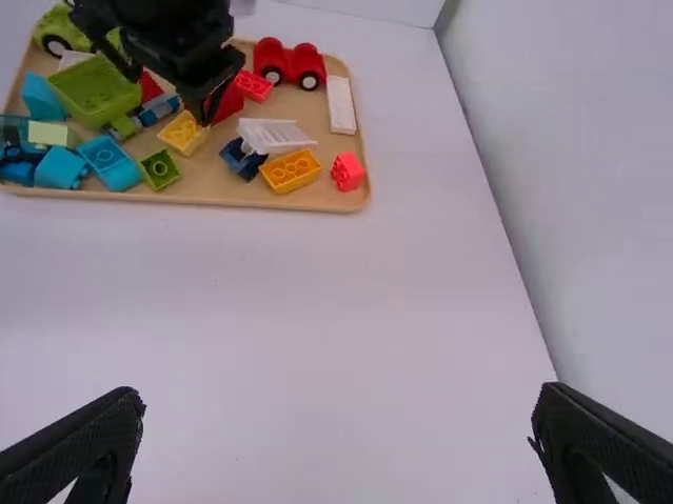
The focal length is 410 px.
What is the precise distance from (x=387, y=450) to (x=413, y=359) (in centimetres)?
8.9

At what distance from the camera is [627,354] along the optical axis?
1.260ft

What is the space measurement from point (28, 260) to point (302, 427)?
278 mm

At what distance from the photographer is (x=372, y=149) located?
0.53 meters

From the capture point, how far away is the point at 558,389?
0.09 m

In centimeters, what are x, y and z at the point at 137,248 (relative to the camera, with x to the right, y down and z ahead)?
(-18.7, -0.3, 38.7)

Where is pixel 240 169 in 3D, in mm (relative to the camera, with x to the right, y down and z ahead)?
(-99, -84, 427)

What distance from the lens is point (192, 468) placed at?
0.31 meters

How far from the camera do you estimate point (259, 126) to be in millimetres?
438

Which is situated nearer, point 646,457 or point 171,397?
point 646,457

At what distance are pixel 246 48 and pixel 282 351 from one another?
41.5cm

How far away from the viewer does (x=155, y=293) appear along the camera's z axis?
14.59 inches

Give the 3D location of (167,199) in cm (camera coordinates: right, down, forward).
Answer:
(-16.8, -5.2, 41.3)

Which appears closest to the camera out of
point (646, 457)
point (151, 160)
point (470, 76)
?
point (646, 457)

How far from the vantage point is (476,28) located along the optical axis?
639mm

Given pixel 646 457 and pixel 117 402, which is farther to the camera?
pixel 117 402

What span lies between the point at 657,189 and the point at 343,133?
13.11 inches

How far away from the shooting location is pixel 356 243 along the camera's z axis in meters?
0.45

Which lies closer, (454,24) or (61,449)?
(61,449)

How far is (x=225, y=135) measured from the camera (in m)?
0.48

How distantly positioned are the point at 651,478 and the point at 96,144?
1.537 ft

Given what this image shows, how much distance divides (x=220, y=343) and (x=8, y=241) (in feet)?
0.68

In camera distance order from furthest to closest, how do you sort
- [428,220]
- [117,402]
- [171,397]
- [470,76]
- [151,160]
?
1. [470,76]
2. [428,220]
3. [151,160]
4. [171,397]
5. [117,402]
